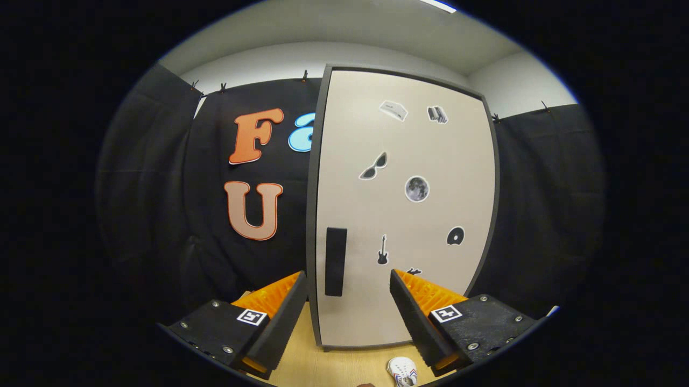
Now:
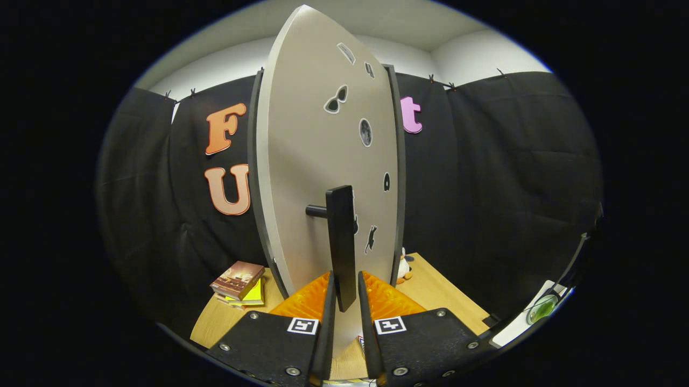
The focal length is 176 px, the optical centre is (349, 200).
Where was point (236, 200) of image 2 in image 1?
[259, 223]
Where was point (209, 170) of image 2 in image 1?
[230, 182]
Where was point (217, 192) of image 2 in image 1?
[237, 210]
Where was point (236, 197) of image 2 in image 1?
[260, 220]
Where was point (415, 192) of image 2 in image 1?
hidden
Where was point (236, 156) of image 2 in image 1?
[265, 170]
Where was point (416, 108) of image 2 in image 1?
hidden
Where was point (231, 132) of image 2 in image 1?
[263, 142]
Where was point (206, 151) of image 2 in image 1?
[230, 160]
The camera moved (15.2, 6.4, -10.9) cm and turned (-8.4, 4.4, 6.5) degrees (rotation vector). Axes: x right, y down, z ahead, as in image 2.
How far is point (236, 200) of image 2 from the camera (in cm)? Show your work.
Match in image 1: (259, 223)
Lens distortion: too large to triangulate
Depth ≈ 78.0 cm
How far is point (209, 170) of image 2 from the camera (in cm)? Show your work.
Match in image 1: (230, 182)
Lens distortion: too large to triangulate
Depth ≈ 71.5 cm
